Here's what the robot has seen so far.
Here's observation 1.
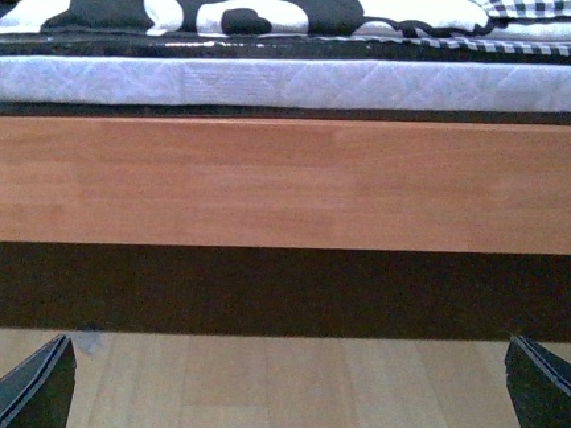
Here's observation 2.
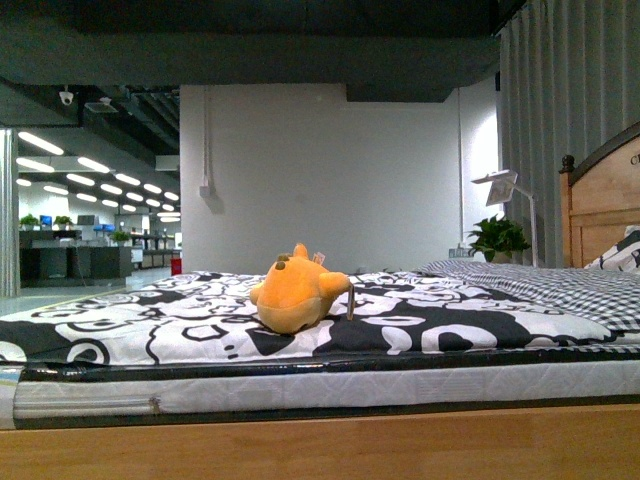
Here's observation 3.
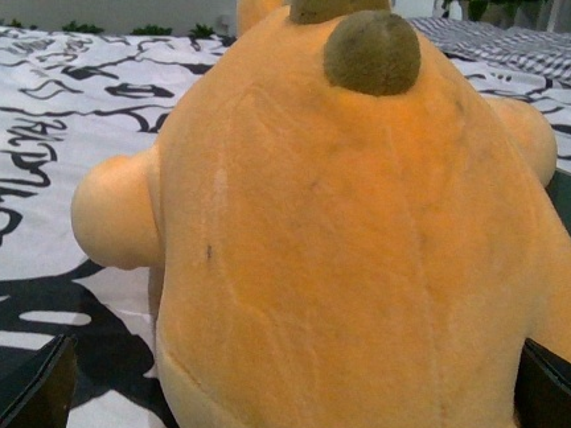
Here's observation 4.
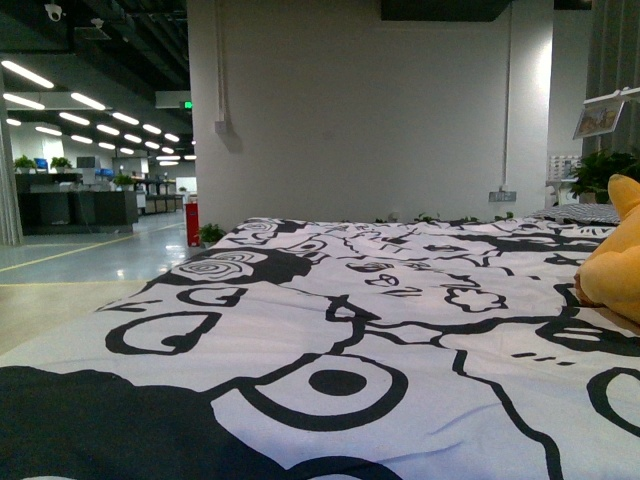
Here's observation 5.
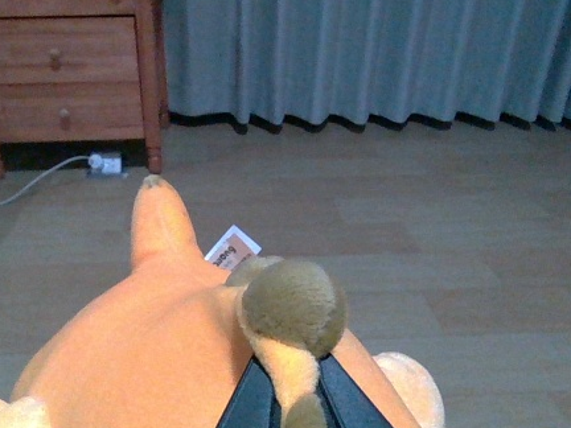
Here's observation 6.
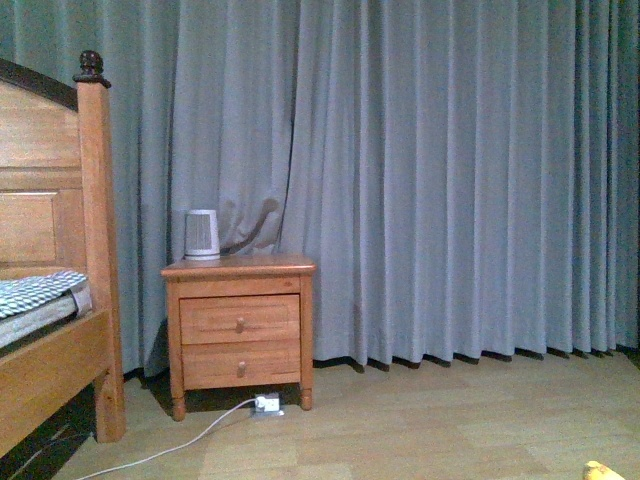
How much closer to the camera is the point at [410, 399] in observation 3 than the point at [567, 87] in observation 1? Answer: 54.1 cm
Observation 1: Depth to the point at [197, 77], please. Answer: 59.1 cm
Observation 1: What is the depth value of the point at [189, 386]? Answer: 79.8 cm
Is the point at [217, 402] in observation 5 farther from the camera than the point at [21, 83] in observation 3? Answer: no
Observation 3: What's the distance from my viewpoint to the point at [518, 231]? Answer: 9.9 cm
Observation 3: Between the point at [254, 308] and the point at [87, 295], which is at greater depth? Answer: the point at [87, 295]
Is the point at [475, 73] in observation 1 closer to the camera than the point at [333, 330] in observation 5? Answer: no
